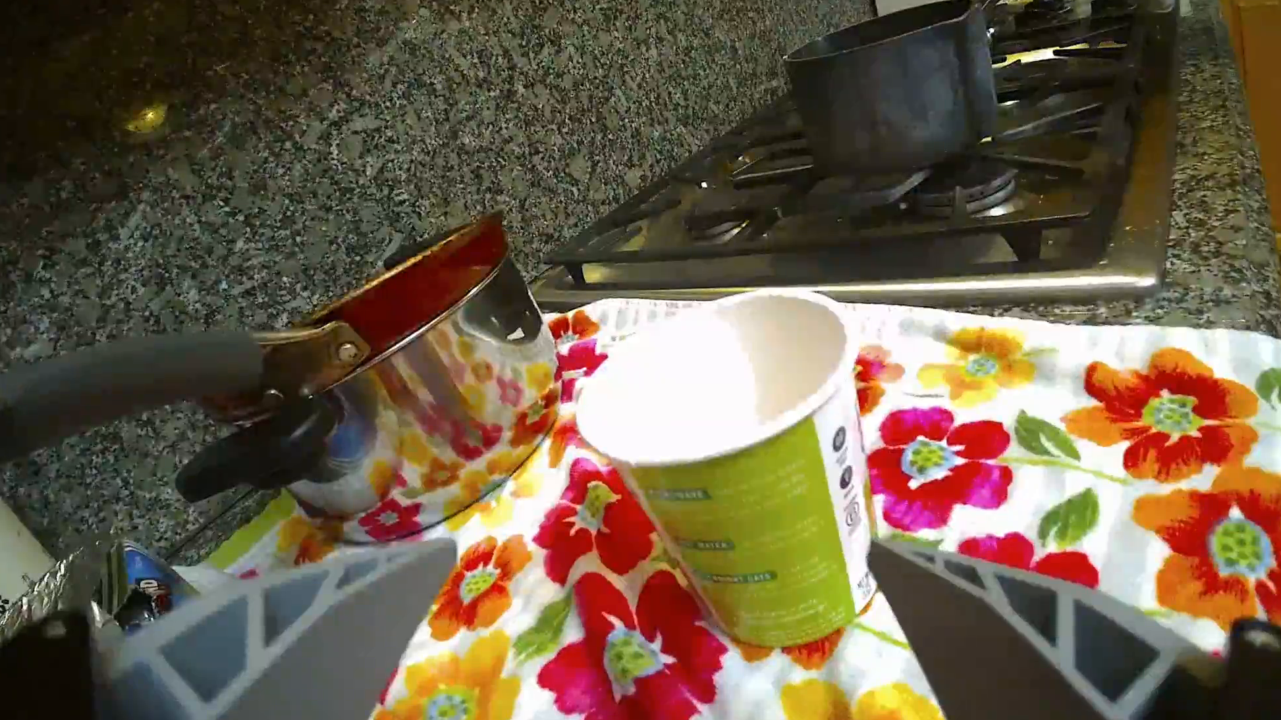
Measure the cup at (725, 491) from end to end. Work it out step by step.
Actual size ≈ 11.4 cm
Edge pixels: (709, 302), (738, 640)
Size in pixels = √((738 - 709)² + (640 - 302)²) = 339 px
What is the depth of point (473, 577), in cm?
29.7
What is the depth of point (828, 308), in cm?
19.1
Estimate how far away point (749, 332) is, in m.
0.220
